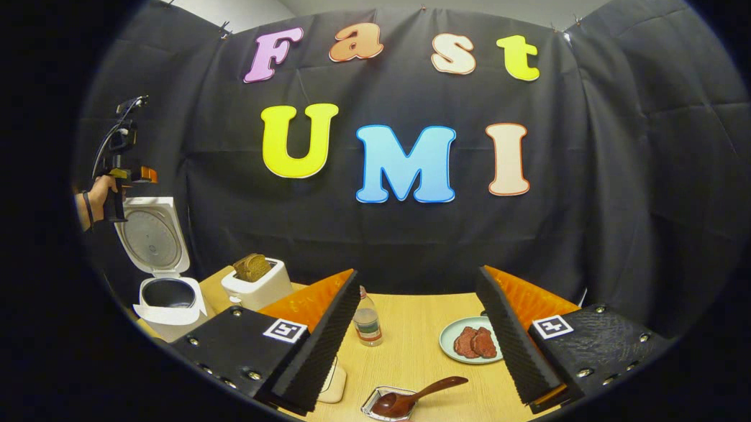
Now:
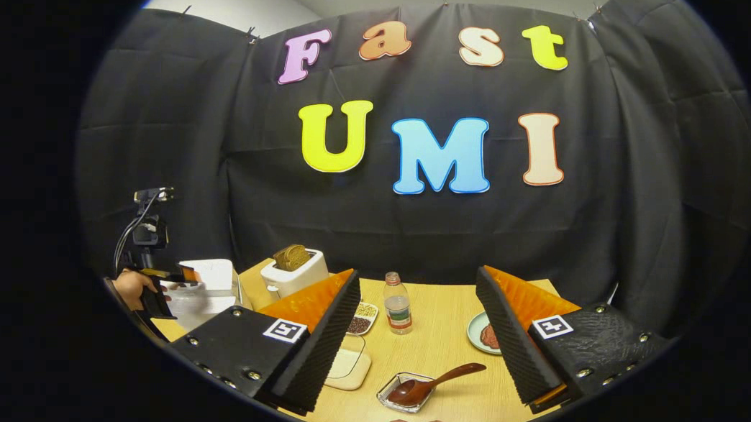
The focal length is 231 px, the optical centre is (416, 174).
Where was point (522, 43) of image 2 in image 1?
[496, 52]
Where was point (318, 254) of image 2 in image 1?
[279, 263]
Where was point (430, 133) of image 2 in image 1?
[396, 140]
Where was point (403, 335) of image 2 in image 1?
[375, 347]
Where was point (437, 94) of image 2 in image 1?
[405, 100]
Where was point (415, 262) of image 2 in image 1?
[377, 273]
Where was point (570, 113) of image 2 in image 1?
[538, 124]
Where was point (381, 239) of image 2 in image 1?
[343, 249]
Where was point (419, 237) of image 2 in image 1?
[382, 247]
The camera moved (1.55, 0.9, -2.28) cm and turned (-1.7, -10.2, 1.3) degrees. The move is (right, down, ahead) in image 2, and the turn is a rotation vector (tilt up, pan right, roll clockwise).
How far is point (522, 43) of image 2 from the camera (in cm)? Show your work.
In image 1: (496, 52)
Lens distortion: too large to triangulate
Depth by eye: about 74.1 cm
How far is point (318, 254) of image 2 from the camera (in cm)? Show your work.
In image 1: (279, 263)
Lens distortion: too large to triangulate
Depth by eye: about 62.0 cm
